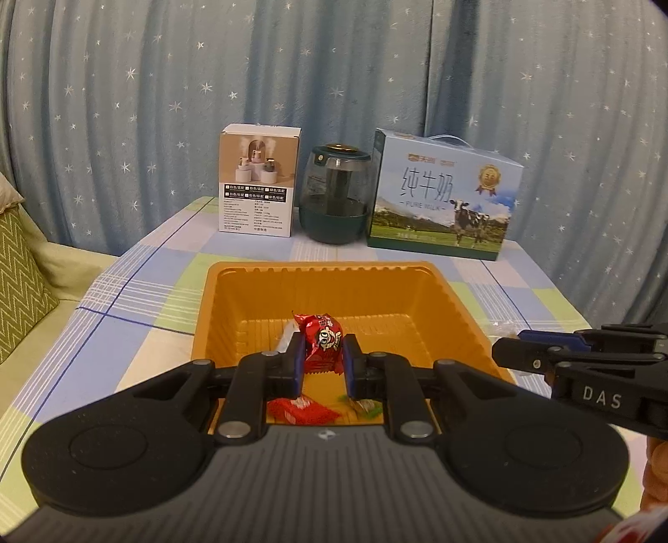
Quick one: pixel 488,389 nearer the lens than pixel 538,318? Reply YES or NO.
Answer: YES
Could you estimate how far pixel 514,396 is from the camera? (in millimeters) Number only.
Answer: 67
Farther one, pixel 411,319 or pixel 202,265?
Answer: pixel 202,265
